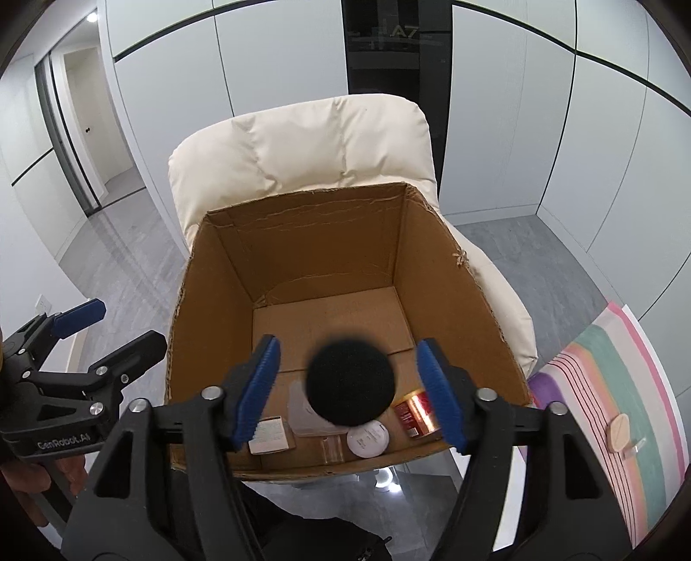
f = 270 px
- the armchair at x=302, y=143 distance from lens: 0.447 metres
- the point at x=159, y=244 observed depth: 1.345 metres
- the point at x=392, y=206/the point at x=296, y=125 closer to camera: The point at x=392, y=206
- farther from camera (the point at x=318, y=75 vs the cardboard box at x=435, y=268): The point at x=318, y=75
